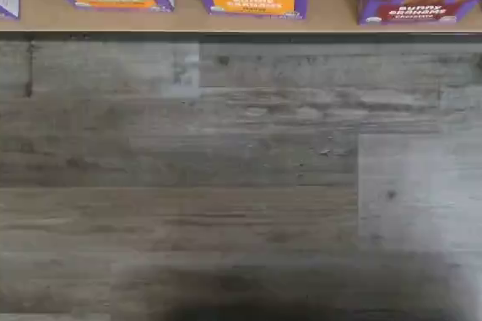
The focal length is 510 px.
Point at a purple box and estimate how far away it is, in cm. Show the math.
Pixel: (264, 1)
Edges: (203, 2), (307, 2)
Size in the image = 307 - 203 = 104 px
Real size ≈ 13.9 cm
Depth = focal length * real size / size in the image = 510 * 13.9 / 104 = 68.2 cm
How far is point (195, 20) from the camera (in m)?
0.73
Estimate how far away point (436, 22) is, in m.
0.70
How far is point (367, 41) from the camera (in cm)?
78.8
